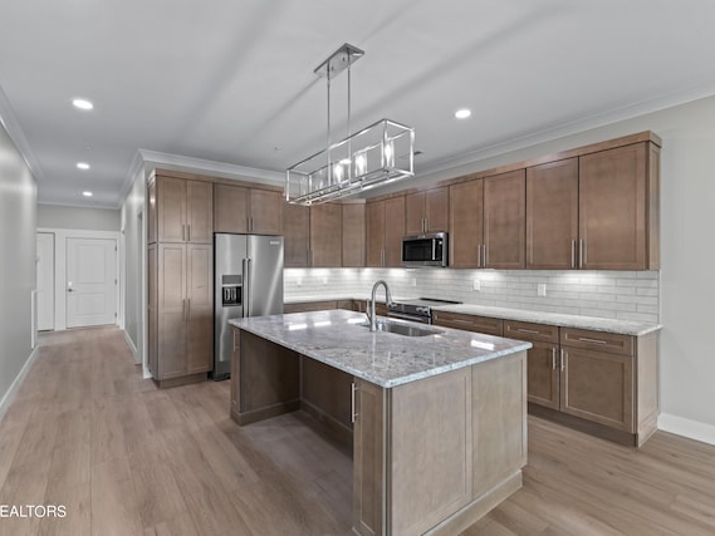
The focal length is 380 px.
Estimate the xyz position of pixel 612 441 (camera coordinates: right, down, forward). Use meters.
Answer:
(1.99, 1.35, 3.00)

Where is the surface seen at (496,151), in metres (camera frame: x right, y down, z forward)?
(1.61, -1.35, 4.43)

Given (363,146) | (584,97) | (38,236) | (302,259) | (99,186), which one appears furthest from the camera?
(38,236)

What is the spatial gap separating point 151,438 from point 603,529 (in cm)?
308

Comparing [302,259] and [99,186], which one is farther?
[99,186]

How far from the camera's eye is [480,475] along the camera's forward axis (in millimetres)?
2119

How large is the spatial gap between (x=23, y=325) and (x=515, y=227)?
5.80 metres

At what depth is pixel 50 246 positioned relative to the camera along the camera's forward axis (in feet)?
25.7

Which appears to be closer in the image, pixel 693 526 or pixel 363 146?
pixel 693 526

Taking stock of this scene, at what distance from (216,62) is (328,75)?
754 mm

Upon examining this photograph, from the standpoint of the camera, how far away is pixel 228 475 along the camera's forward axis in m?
2.50

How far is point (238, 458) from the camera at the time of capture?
2.70m

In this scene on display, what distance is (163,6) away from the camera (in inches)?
79.8

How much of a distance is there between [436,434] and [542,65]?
2482 mm

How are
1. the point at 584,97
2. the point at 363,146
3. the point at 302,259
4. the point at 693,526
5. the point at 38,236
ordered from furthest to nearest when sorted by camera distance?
the point at 38,236 > the point at 302,259 > the point at 363,146 > the point at 584,97 > the point at 693,526

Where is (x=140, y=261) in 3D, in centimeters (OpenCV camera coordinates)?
(-294, -8, 518)

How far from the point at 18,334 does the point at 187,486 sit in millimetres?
3442

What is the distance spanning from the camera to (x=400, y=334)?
2.88 metres

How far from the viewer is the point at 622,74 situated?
275 centimetres

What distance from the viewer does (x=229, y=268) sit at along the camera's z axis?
4.69 metres

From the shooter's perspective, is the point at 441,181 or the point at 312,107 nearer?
the point at 312,107

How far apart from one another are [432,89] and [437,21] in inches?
33.1

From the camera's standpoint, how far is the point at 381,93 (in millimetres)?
3030
